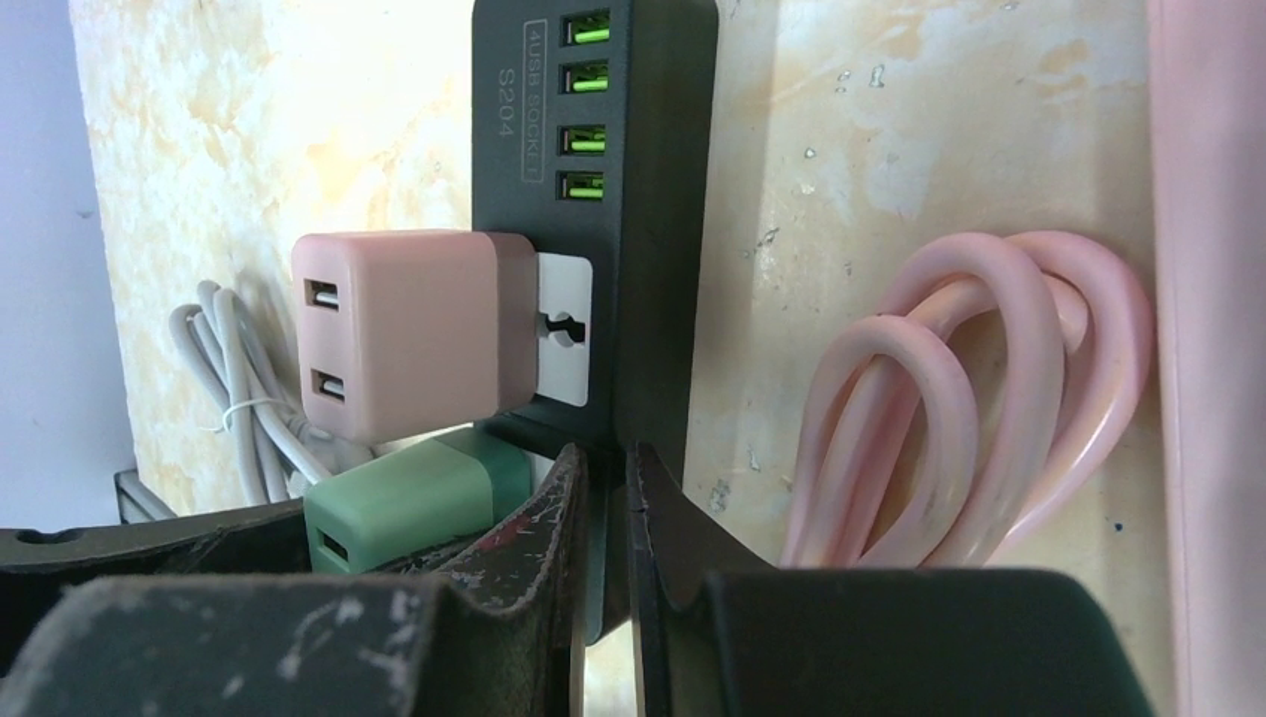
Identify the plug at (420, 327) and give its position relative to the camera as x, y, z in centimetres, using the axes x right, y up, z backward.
(-4.1, 0.7, -12.3)
